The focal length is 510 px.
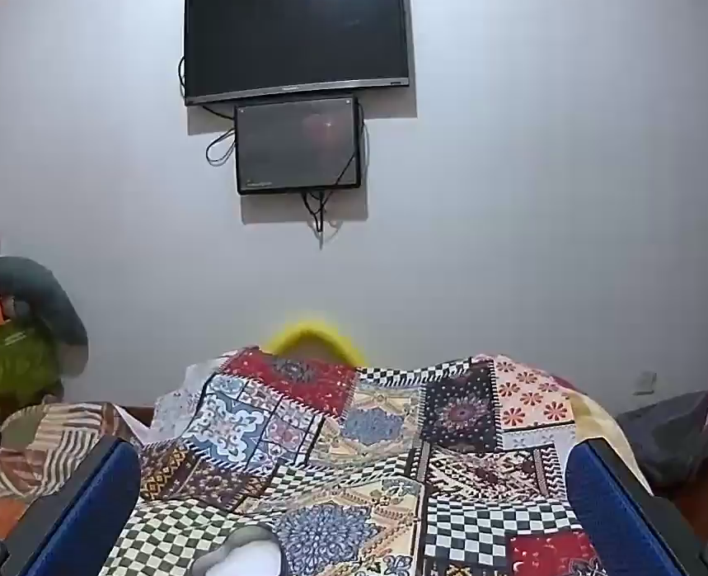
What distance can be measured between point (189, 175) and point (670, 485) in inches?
75.75

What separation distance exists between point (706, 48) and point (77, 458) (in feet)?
7.755

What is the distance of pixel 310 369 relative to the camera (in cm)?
105.3

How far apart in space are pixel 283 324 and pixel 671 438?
1.363 m

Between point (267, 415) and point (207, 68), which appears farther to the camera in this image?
point (207, 68)

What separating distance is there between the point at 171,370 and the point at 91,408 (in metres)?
0.620

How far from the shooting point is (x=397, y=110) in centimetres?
156.1

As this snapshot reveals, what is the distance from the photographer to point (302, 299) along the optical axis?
5.580ft

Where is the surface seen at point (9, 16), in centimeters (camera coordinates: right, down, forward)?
(-147.6, -118.6, 159.3)

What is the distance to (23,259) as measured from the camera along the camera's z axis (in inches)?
61.58

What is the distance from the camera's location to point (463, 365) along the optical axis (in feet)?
3.331

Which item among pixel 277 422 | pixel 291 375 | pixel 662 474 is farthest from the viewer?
pixel 662 474

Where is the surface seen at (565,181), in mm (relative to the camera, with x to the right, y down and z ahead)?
(695, -350, 1550)

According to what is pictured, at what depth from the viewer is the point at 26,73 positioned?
1632mm

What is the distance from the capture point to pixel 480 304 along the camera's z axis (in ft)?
5.419

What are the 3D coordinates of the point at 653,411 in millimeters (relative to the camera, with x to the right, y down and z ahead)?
(1042, 421, 1516)

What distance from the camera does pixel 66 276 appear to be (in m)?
1.755

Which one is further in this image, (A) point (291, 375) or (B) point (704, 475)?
(B) point (704, 475)

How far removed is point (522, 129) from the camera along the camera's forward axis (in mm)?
1533

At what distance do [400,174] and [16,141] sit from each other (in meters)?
1.533

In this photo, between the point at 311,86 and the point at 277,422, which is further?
the point at 311,86

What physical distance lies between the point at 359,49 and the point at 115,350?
1.389 meters

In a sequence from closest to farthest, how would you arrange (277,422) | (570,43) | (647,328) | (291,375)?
1. (277,422)
2. (291,375)
3. (570,43)
4. (647,328)
